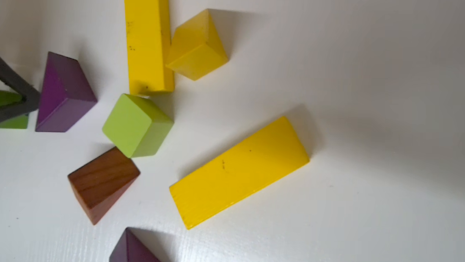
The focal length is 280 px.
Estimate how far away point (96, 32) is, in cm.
23.7
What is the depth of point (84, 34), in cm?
24.1
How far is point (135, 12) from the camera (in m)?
0.208
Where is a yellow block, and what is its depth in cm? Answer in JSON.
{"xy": [269, 154], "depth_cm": 17.3}
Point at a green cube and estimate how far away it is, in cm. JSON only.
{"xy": [137, 127], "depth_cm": 18.5}
